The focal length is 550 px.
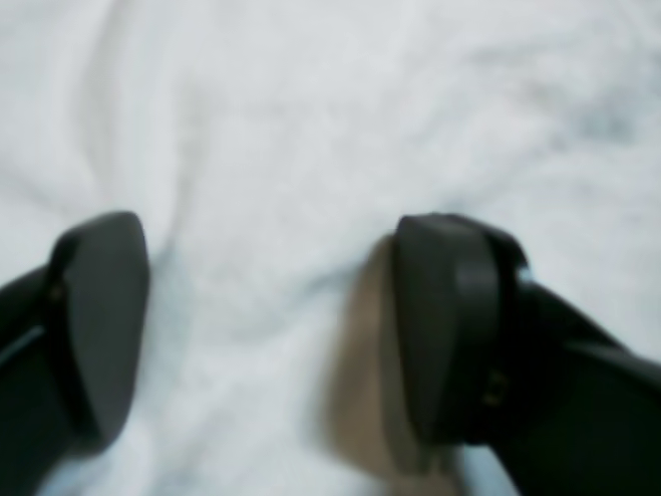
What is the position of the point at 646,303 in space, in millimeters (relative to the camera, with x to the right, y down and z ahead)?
(66, 12, 120)

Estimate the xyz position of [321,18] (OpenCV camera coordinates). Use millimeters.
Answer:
(-3, -55, 135)

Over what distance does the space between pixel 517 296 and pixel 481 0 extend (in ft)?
0.324

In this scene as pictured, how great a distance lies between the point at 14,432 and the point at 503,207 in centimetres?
10.2

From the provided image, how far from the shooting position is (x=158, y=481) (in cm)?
9.1

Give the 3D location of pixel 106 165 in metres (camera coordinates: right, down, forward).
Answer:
(-0.047, -0.017, 0.111)

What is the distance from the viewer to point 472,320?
79 millimetres

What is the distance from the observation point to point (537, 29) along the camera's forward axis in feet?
0.475

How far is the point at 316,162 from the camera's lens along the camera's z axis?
0.385ft

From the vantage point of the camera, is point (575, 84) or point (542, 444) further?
point (575, 84)

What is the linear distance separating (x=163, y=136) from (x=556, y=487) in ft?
0.314

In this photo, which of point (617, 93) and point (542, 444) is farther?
point (617, 93)

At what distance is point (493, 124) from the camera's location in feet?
0.423

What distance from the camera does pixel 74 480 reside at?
8.9cm

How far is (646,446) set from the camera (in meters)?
0.063

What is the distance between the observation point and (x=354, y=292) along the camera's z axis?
0.357 ft

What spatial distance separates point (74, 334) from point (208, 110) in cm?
6.1

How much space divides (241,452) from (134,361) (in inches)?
1.02

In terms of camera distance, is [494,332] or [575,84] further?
[575,84]

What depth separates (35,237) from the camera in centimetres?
10.5

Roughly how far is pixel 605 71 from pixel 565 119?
0.019m
